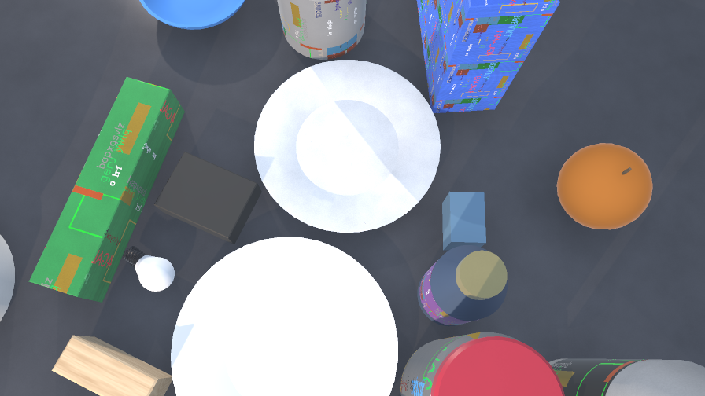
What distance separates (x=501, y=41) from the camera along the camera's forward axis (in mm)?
387

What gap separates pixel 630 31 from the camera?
52.5 cm

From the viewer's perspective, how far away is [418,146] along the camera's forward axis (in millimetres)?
475

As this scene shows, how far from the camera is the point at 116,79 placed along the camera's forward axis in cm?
50.2

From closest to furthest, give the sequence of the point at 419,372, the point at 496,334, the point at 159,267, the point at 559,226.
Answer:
the point at 496,334 → the point at 419,372 → the point at 159,267 → the point at 559,226

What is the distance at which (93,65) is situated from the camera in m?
0.506

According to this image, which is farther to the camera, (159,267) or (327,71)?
(327,71)

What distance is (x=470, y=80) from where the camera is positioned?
440 millimetres

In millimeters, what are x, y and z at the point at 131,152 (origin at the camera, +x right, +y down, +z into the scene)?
(-180, -37, 434)

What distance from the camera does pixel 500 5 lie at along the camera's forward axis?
0.346 metres

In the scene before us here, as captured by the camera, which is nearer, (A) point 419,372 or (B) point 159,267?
(A) point 419,372

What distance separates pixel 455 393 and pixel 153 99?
333 mm

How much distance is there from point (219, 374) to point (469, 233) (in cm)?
22.7

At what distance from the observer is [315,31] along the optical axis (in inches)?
18.13

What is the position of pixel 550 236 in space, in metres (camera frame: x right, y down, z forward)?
(0.172, 0.034, 0.465)

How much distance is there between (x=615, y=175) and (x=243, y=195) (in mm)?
296

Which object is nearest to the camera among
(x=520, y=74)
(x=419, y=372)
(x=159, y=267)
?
(x=419, y=372)

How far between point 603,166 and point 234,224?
0.296 metres

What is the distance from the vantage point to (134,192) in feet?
1.449

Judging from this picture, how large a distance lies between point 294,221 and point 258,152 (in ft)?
0.225

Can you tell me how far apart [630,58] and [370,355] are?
37.6 cm

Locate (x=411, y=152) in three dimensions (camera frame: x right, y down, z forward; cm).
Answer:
(5.2, -4.1, 47.6)

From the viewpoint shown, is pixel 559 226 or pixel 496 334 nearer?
pixel 496 334
